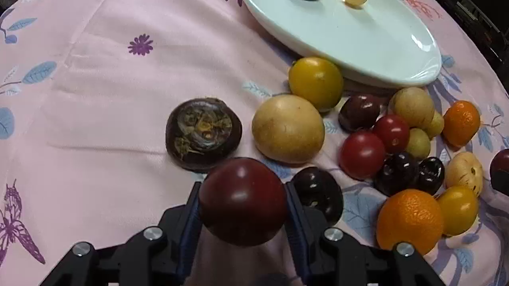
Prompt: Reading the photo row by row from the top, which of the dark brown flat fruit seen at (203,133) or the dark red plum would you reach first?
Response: the dark brown flat fruit

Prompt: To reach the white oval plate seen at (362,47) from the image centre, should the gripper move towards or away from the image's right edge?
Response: towards

